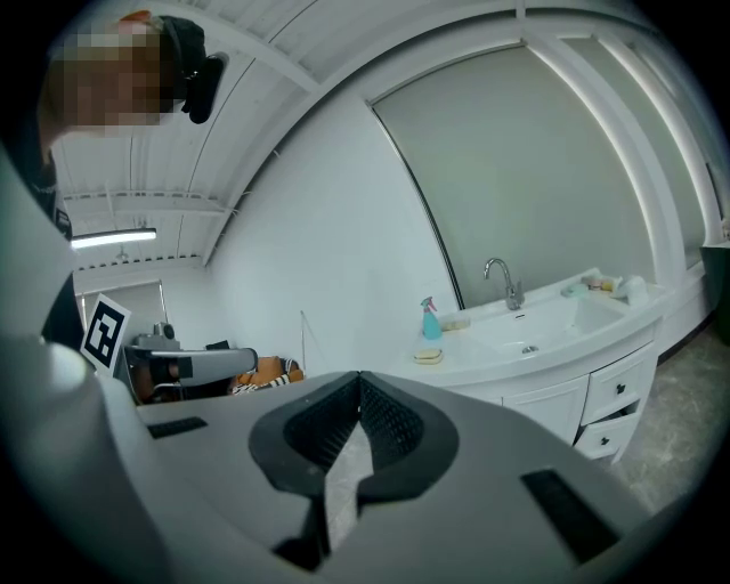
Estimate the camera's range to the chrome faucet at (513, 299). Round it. Looks like 62 centimeters.
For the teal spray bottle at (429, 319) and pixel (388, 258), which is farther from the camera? Pixel (388, 258) sits farther back.
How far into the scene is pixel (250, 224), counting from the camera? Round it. Somewhere near 176 centimeters.
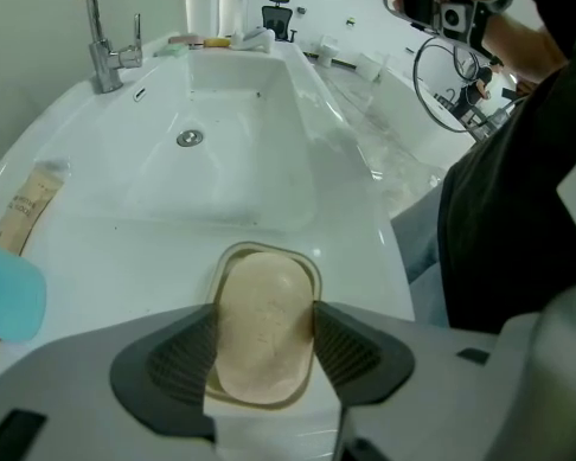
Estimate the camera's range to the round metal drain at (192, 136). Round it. Looks like 36 centimeters.
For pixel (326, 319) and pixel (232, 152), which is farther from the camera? Pixel (232, 152) sits farther back.
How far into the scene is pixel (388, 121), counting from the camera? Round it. Somewhere near 202 centimeters.
